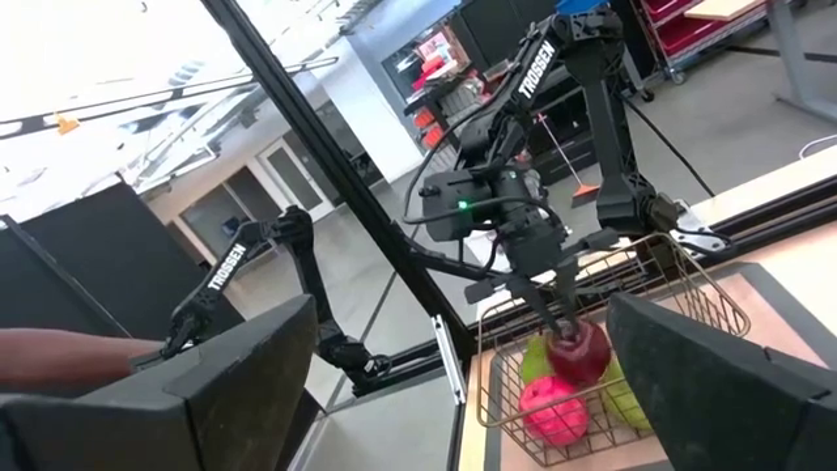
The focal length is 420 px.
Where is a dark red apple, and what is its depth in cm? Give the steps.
Pixel: (580, 353)
Edge pixels: (573, 337), (592, 385)
Size in pixels = sqrt((592 - 573)^2 + (385 - 337)^2) = 52 px
Real size: about 6.0 cm
Depth = focal length * real size / size in pixels = 420 * 6.0 / 52 = 48.5 cm
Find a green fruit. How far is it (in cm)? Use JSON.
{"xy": [536, 368], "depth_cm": 56.0}
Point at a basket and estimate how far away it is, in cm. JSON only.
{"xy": [649, 270], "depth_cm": 65.0}
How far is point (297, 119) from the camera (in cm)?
63.2
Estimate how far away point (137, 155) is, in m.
4.427
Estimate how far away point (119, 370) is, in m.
0.569
